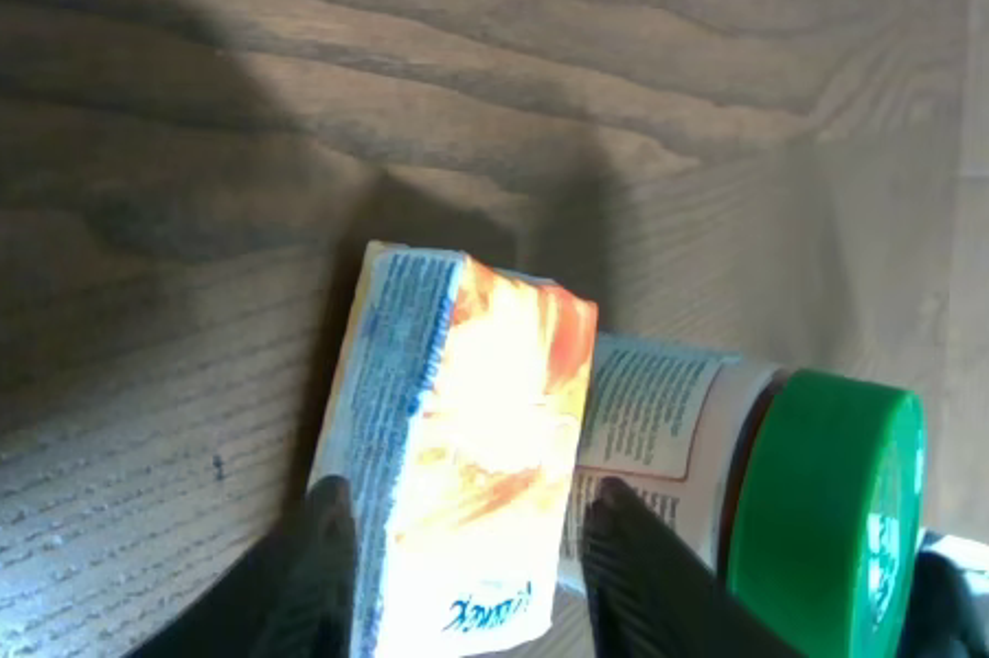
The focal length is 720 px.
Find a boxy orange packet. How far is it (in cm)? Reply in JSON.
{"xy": [455, 406], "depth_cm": 11.8}
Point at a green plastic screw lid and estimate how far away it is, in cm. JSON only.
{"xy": [821, 560], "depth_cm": 12.4}
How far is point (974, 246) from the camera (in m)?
0.73
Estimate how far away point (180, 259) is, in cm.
11.5
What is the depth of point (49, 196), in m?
0.10
